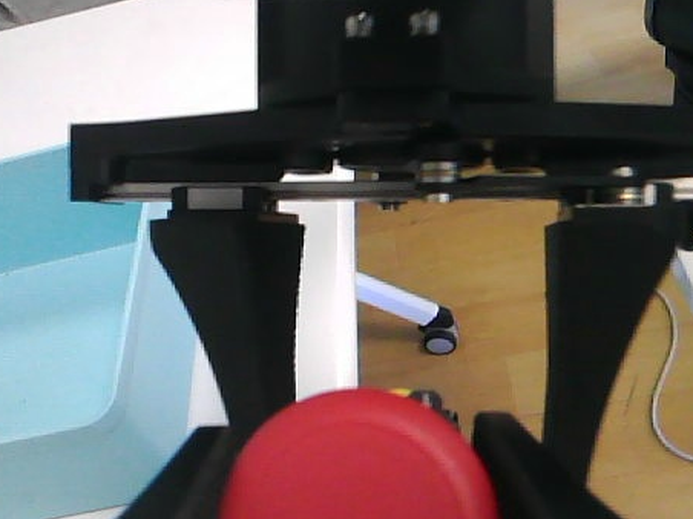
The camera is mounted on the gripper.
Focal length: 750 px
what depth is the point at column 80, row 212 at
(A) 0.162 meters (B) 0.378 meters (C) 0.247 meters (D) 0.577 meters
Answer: D
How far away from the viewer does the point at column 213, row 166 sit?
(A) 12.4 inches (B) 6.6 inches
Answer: B
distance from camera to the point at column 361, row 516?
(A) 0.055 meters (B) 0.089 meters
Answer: B
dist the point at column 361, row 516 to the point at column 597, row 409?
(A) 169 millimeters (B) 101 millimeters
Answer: B
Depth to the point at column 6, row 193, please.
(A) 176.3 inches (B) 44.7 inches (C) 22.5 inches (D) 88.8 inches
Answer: C
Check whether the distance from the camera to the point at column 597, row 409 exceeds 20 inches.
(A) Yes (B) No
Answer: B
